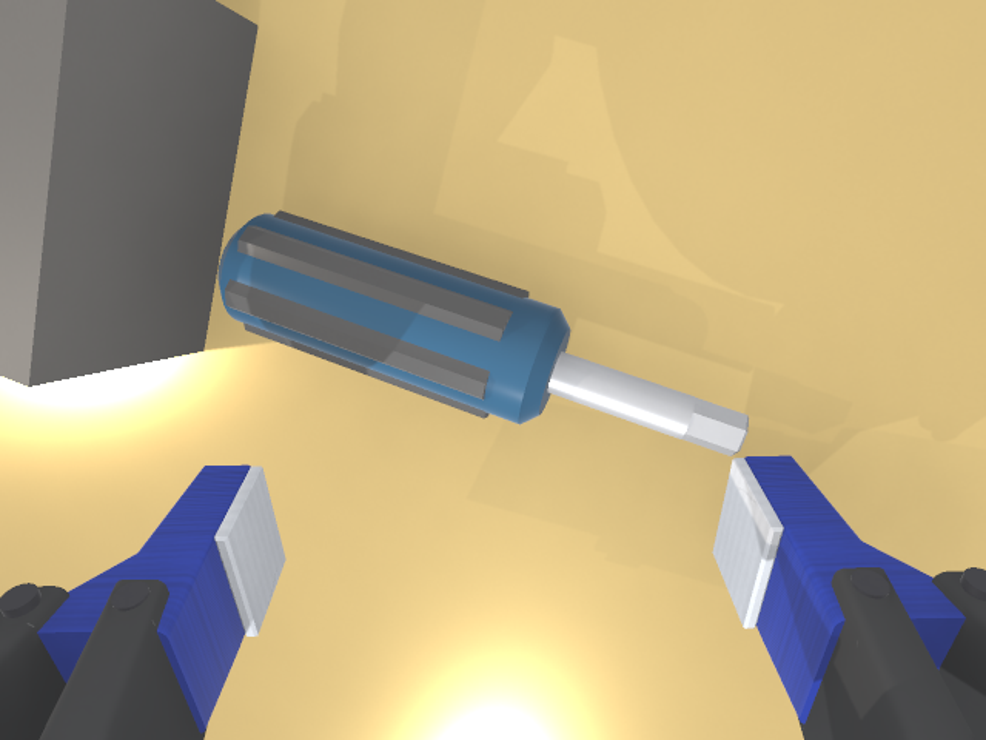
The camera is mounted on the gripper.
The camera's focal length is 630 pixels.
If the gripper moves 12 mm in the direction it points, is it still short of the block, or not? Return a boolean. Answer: true
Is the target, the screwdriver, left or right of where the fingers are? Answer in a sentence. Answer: For the screwdriver, it's left.
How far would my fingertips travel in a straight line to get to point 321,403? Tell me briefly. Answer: Something like 56 mm.
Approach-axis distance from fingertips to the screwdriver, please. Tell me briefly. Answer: 13 mm or so.
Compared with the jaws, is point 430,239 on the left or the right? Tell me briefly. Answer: Looks like left.
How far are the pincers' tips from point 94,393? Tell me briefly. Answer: approx 119 mm
